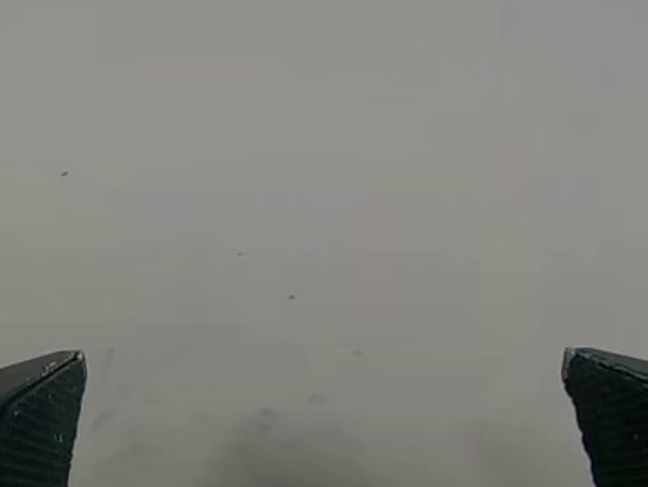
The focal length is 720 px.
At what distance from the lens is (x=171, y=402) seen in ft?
0.45

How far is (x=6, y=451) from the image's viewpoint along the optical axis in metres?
0.07

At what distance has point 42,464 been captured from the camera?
78 millimetres

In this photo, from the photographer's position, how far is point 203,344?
0.485ft

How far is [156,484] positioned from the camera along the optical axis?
12.5 centimetres

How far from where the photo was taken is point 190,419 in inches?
5.34

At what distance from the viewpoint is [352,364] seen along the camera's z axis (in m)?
0.15
